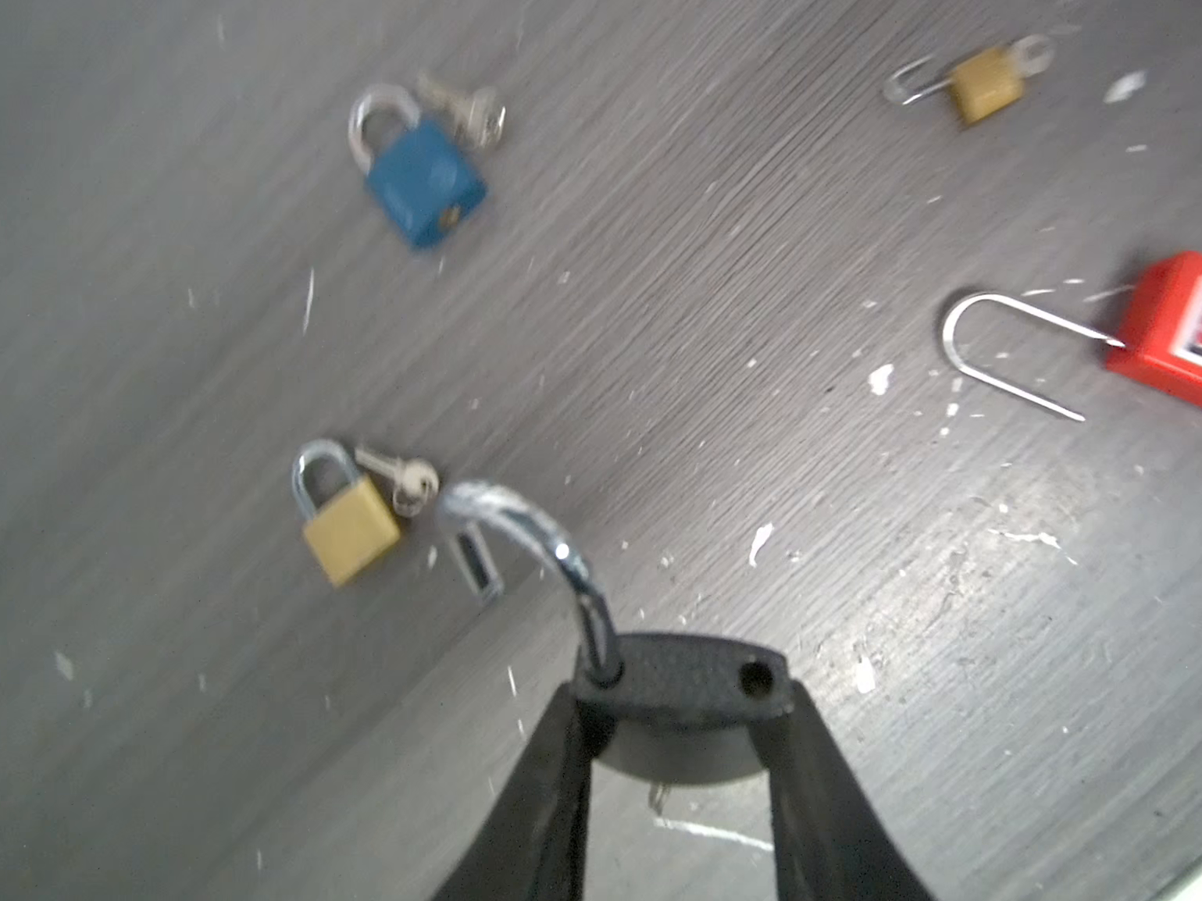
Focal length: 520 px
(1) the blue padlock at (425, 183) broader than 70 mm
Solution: no
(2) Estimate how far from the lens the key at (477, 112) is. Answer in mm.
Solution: roughly 217 mm
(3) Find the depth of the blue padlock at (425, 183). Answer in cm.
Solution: roughly 20.9 cm
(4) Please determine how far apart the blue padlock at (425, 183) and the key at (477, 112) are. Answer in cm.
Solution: roughly 3.6 cm
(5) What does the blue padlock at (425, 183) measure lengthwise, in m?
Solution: roughly 0.069 m
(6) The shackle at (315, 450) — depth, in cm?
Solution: roughly 22.0 cm
